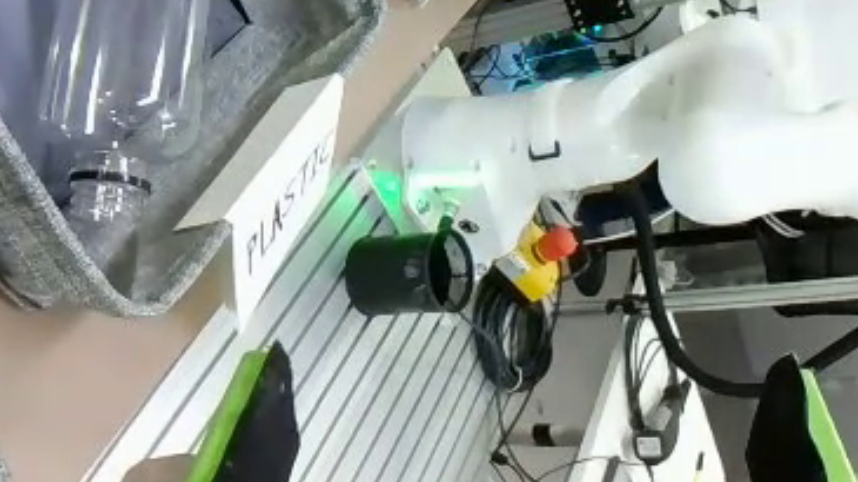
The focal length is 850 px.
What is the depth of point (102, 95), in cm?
43.2
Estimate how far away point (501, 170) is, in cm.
85.2
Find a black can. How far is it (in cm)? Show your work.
Pixel: (393, 273)
Edges: (344, 274), (471, 269)
Size in pixels = sqrt((471 - 344)**2 + (274 - 269)**2) = 127 px
Physical size ~ 12.9 cm
Distance from the camera = focal length * physical size / size in pixels = 850 * 12.9 / 127 = 86.3 cm
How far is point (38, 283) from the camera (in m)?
0.361
